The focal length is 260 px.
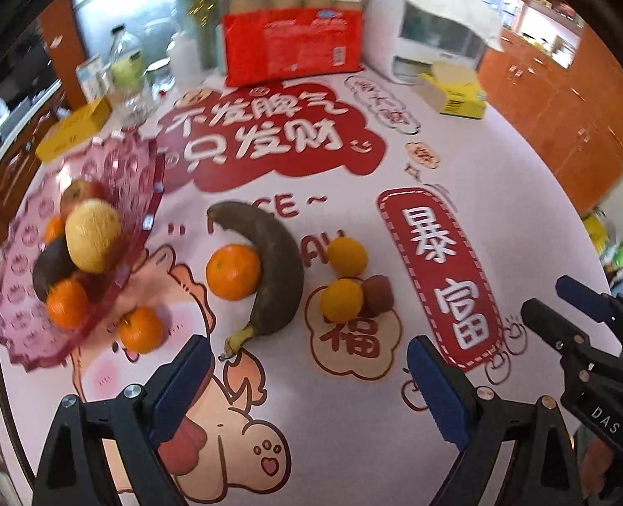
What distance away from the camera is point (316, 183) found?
27.8 cm

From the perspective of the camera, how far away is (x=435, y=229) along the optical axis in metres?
0.260

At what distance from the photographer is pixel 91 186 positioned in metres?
0.193

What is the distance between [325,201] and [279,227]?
7.4 cm

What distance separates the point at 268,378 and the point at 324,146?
27.2cm

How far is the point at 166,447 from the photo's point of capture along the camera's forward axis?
0.139 m

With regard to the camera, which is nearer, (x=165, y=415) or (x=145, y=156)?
(x=165, y=415)

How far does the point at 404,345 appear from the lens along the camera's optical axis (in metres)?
0.198

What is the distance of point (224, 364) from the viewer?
0.181 meters

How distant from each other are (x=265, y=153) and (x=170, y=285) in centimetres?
19.0

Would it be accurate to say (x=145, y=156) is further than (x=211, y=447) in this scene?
Yes

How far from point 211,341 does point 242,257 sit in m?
0.074

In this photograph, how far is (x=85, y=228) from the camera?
15.6 cm

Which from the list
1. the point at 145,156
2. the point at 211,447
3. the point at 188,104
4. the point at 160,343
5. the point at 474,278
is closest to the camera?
the point at 211,447

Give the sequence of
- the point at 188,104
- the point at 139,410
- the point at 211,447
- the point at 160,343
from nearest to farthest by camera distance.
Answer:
1. the point at 139,410
2. the point at 211,447
3. the point at 160,343
4. the point at 188,104

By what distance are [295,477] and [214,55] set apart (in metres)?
0.731

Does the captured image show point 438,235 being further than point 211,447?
Yes

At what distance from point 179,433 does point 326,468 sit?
0.120 meters

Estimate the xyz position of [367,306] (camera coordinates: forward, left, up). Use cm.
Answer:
(19.5, -4.4, -4.1)

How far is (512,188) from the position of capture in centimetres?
32.1

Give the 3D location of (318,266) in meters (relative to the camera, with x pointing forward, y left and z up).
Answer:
(0.229, -0.006, -0.012)

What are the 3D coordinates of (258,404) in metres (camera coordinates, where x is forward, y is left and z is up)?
(0.168, 0.040, -0.115)

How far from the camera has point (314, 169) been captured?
288 millimetres
